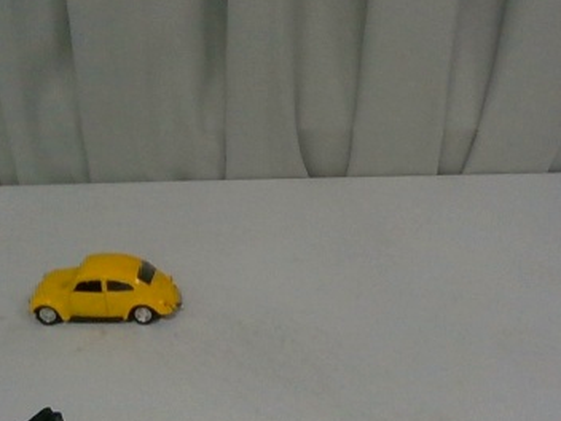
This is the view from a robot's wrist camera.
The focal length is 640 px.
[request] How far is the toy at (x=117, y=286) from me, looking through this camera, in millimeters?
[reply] ~496 millimeters
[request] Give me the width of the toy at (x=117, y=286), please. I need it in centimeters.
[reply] ~5.3 centimeters
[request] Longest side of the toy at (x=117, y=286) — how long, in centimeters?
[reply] ~11.3 centimeters
